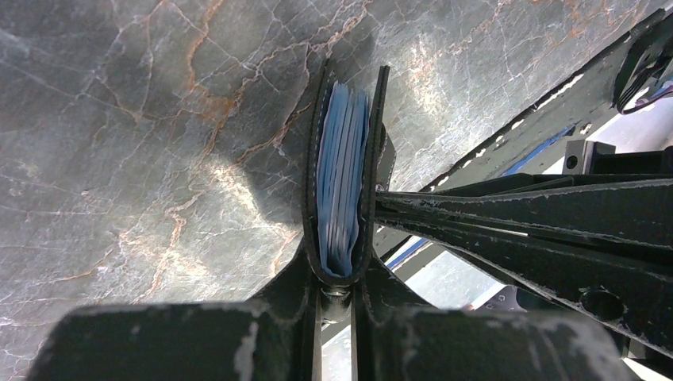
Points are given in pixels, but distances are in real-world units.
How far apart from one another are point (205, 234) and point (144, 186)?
38 mm

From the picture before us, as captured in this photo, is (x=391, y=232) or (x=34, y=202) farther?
(x=391, y=232)

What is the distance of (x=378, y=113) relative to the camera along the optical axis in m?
0.106

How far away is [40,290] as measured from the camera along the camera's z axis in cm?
12.1

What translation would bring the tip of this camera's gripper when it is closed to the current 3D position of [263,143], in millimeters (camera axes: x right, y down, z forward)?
(-28, -37, -18)

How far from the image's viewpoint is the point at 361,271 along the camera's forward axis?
0.090m

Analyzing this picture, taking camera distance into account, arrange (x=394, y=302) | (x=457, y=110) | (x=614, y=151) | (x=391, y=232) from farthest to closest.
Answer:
(x=391, y=232)
(x=457, y=110)
(x=614, y=151)
(x=394, y=302)

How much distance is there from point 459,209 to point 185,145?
0.311 feet

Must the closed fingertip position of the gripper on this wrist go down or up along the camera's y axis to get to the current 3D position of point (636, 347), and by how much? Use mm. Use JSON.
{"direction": "down", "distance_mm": 33}

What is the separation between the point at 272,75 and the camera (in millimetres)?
114

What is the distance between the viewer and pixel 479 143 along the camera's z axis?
0.228 m

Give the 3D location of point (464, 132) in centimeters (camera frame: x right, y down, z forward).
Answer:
(7.4, -3.6, 20.7)

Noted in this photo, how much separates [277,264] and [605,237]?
5.93 inches

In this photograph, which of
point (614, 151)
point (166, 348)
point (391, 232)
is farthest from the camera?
point (391, 232)

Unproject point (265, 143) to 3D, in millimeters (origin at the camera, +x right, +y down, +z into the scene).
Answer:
(-29, -18, 131)

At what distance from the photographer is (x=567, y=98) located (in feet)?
0.833

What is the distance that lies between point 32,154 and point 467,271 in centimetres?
43.0

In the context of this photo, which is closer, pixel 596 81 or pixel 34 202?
pixel 34 202

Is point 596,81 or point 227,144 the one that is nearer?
point 227,144

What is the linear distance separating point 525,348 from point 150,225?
0.131m

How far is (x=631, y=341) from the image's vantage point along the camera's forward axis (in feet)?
0.366

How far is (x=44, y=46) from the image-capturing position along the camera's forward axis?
0.079 meters

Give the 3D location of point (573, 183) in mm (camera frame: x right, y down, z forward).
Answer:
(89, -3, 131)

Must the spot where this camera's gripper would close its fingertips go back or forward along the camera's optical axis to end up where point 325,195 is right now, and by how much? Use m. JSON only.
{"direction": "back", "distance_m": 0.057}

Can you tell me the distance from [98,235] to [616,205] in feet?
0.533

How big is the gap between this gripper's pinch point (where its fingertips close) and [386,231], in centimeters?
9.8

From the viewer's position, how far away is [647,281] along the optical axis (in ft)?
0.287
